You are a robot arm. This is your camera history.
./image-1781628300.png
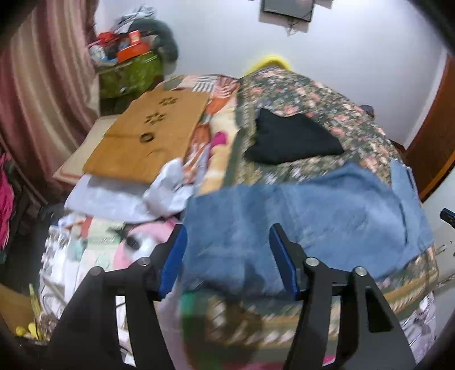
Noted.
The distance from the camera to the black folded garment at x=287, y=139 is 17.1 in.
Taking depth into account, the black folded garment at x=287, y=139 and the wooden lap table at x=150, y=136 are 16.0 in apart.
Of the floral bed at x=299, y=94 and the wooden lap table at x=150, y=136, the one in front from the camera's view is the wooden lap table.
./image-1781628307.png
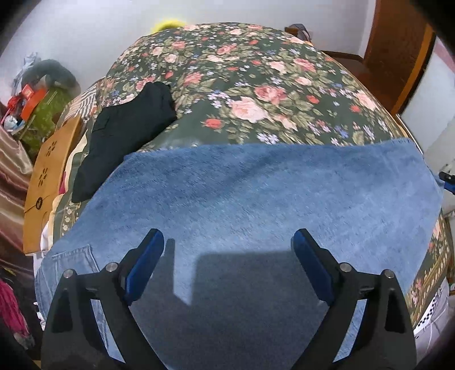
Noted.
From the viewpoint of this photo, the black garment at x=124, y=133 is 10.0 in away.
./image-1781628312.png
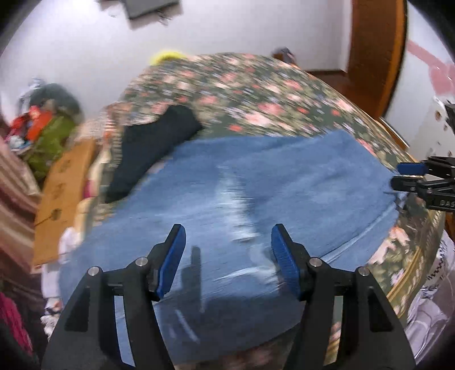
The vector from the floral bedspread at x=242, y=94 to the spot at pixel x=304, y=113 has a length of 6.6 in.
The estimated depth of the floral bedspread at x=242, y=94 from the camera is 16.3 in.
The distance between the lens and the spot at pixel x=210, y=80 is 20.8 in.
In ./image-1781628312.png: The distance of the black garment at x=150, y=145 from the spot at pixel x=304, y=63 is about 79.6 in.
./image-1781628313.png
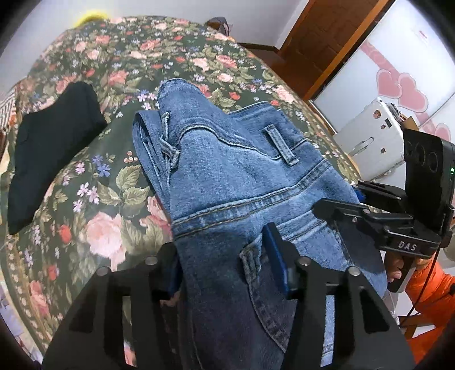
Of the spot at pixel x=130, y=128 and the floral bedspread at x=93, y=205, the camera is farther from the spot at pixel x=130, y=128.
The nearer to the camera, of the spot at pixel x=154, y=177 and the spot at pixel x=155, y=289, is the spot at pixel x=155, y=289.
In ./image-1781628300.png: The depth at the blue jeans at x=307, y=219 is 8.1 in.
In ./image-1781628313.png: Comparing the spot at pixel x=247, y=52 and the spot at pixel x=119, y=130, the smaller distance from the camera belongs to the spot at pixel x=119, y=130.
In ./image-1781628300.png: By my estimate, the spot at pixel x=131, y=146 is 18.5 in from the camera.
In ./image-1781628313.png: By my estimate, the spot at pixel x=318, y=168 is 6.3 in from the camera.
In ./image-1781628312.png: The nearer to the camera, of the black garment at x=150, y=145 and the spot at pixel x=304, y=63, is the black garment at x=150, y=145.
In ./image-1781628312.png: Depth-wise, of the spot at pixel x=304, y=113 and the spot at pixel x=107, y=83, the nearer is the spot at pixel x=304, y=113.
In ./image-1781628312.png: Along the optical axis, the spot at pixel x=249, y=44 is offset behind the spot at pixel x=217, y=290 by 43.1 in.
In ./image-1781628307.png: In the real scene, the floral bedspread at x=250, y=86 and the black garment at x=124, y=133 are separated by 9.5 in, point to point.
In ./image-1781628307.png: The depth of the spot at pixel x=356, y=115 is 9.2 in.
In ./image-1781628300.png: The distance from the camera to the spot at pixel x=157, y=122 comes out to 21.5 in.
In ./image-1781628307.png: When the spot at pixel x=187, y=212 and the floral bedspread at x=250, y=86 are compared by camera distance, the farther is the floral bedspread at x=250, y=86.
